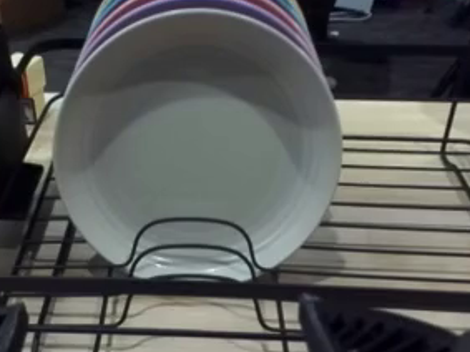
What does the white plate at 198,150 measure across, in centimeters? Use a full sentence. The true width of the white plate at 198,150 is 17.0 cm.
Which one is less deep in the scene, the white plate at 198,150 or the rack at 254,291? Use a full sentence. Looking at the white plate at 198,150 and the rack at 254,291, the camera sits closer to the rack.
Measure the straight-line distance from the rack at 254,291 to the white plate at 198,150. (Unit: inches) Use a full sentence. The straight-line distance between the rack at 254,291 and the white plate at 198,150 is 5.4 in.
